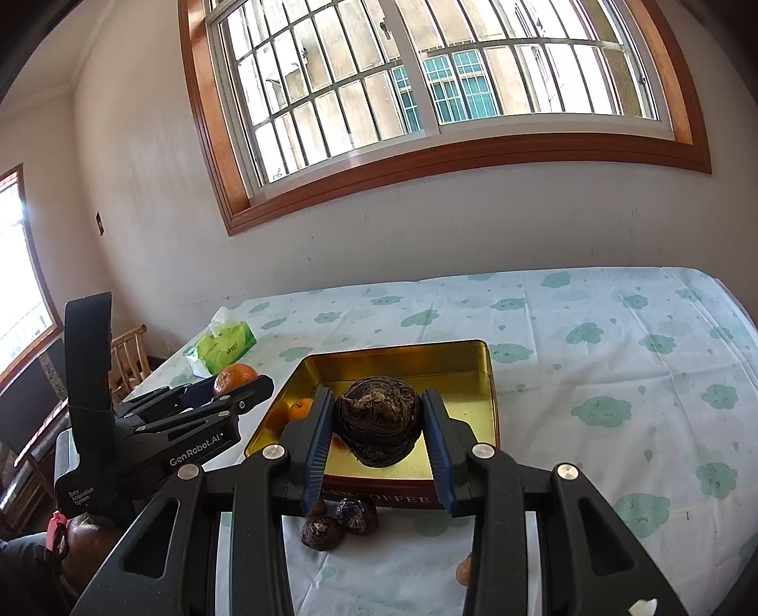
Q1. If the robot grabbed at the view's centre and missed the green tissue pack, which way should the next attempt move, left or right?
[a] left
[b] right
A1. [a] left

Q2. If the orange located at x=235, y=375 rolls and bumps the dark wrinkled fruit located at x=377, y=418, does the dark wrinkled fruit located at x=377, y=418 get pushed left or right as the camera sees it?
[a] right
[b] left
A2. [a] right

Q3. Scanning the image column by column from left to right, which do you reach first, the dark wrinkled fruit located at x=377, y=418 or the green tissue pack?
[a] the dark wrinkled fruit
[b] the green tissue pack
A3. [b] the green tissue pack

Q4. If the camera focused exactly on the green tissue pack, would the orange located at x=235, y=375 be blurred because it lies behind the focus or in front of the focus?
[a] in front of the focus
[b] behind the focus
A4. [a] in front of the focus

